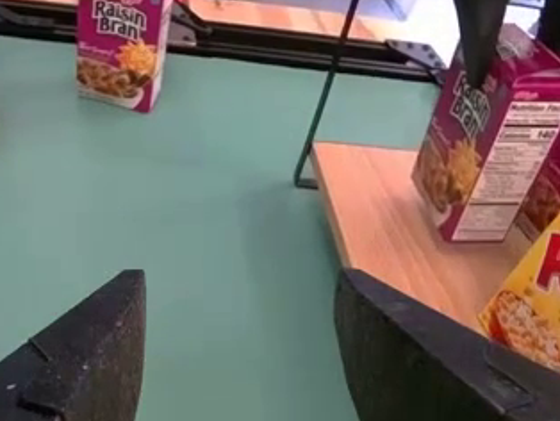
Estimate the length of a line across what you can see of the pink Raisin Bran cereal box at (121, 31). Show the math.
True span ≈ 8.0 cm
Endpoints: (78, 25), (166, 39)
Apparent span = √((166 - 78)² + (39 - 25)²) = 89 px
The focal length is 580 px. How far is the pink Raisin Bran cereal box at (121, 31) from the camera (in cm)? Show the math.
Distance = focal length × true span / apparent span = 580 × 8.0 / 89 = 52.1 cm
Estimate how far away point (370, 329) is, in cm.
8.8
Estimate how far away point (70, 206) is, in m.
0.439
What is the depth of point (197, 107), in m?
0.569
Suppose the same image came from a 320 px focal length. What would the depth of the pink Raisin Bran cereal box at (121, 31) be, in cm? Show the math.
Distance = focal length × true span / apparent span = 320 × 8.0 / 89 = 28.8 cm
